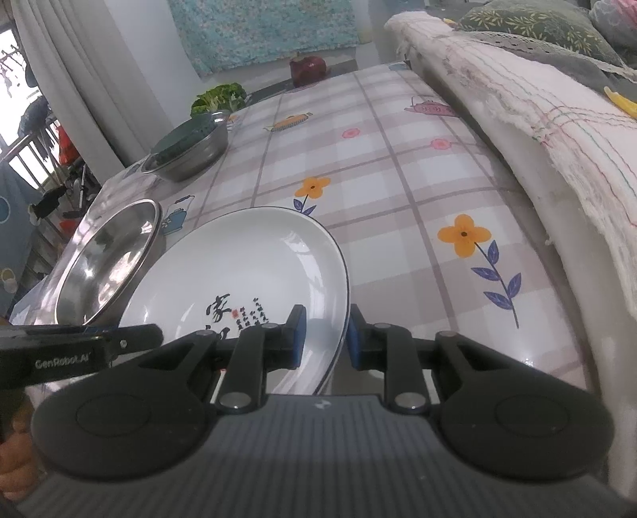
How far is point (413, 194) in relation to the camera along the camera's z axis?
0.22m

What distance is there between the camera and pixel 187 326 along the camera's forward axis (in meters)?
0.19

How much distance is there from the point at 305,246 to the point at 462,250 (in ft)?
0.32

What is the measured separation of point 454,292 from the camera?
15.8cm

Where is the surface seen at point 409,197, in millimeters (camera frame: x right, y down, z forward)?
(67, -36, 223)

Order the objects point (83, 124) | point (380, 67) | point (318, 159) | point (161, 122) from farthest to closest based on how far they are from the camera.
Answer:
1. point (161, 122)
2. point (83, 124)
3. point (380, 67)
4. point (318, 159)

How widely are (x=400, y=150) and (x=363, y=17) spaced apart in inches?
76.33

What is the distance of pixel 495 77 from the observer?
0.758 ft

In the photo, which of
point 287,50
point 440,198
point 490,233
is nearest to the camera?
point 490,233

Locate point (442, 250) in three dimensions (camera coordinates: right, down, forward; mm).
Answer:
(77, 5, 180)

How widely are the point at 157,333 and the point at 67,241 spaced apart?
2.40 m

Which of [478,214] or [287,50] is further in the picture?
[287,50]

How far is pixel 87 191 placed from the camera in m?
1.54

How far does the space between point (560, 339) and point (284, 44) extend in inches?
85.83

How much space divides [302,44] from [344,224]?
2.02 m

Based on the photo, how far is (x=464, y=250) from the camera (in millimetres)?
174

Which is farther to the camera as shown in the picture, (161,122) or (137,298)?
(161,122)

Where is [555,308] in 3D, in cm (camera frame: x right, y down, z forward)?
(13.1, 3.7, 12.7)

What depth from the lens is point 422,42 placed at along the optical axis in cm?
39.7

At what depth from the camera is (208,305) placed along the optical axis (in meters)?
0.19

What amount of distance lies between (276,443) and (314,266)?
125 mm

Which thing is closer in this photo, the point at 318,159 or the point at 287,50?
the point at 318,159

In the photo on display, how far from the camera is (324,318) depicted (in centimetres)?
14.6
